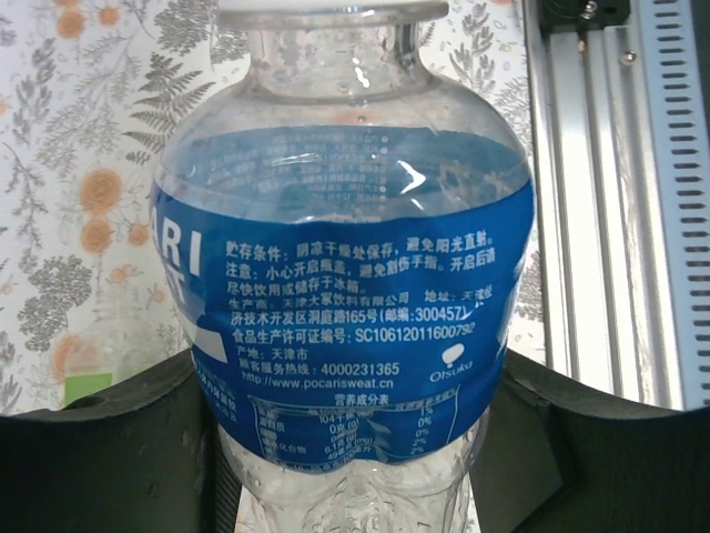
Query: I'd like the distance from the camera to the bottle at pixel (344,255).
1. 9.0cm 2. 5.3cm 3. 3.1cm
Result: 2
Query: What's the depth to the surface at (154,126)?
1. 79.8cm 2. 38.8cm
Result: 2
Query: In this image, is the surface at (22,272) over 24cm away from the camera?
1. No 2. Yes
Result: 2
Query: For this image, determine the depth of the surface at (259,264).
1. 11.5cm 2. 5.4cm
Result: 2
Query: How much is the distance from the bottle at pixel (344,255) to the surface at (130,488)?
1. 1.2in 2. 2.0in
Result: 2
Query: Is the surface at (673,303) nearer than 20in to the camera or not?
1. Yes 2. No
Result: 1
